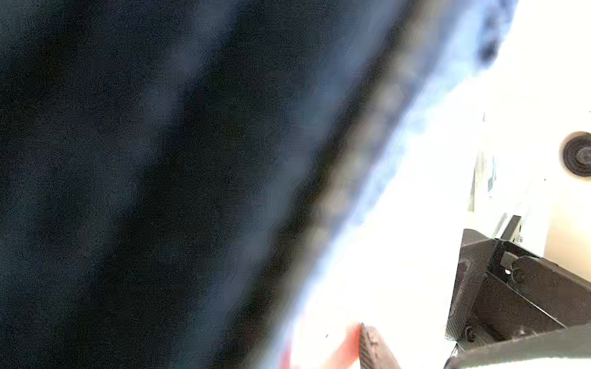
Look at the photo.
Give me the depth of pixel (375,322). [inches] 3.9 inches
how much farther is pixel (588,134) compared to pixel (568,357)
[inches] 1.2 inches
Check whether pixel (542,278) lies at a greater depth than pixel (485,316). no
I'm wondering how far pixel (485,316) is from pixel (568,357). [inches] 3.7 inches
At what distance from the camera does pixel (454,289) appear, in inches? 5.9 inches
